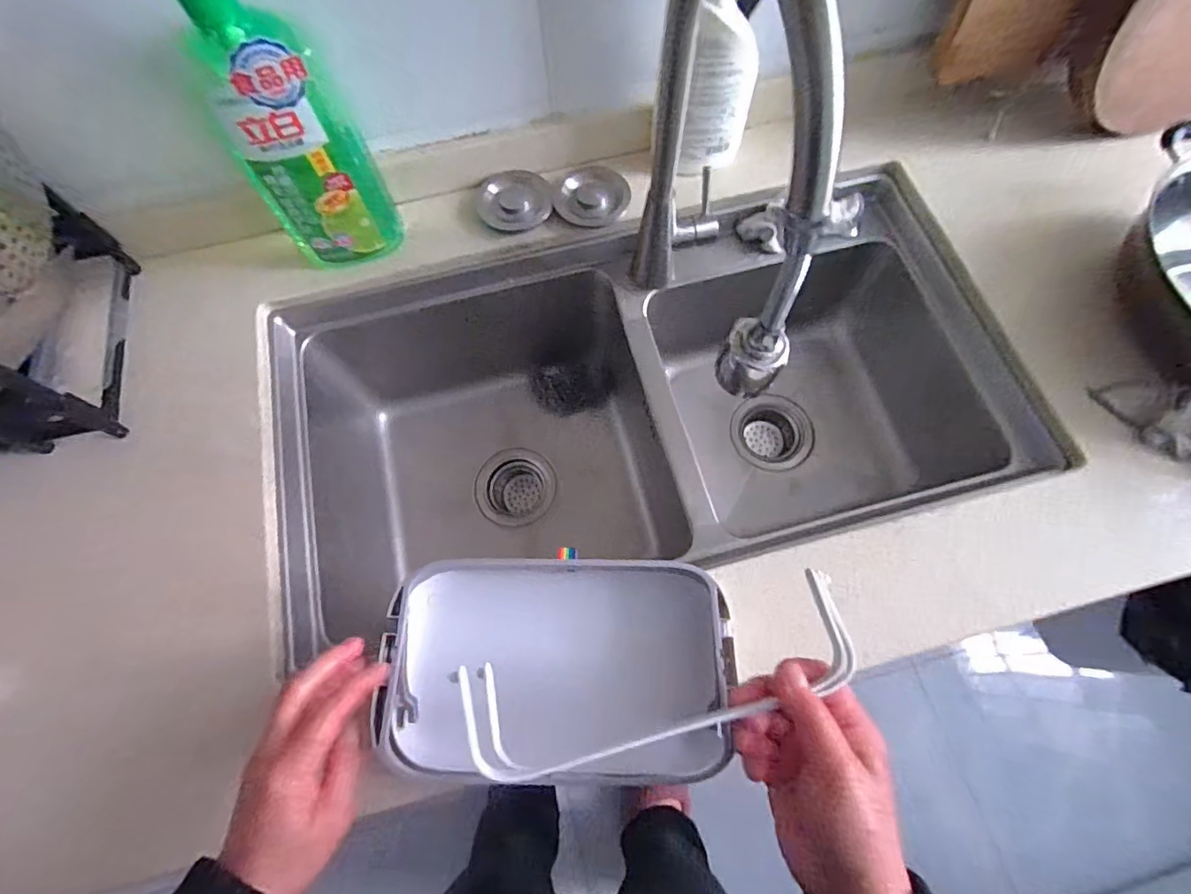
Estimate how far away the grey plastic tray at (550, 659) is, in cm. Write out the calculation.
Opposite edges: (380, 654), (732, 654)
Real size ~ 26.8 cm
Apparent size = 732 - 380 = 352 px
Focal length ~ 540 px
Depth = focal length * real size / apparent size = 540 * 26.8 / 352 = 41.1 cm
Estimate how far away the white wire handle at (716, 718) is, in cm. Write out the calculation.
Opposite edges: (466, 733), (846, 626)
Real size ~ 24.4 cm
Apparent size = sqrt((846 - 466)**2 + (733 - 626)**2) = 395 px
Depth = focal length * real size / apparent size = 540 * 24.4 / 395 = 33.4 cm
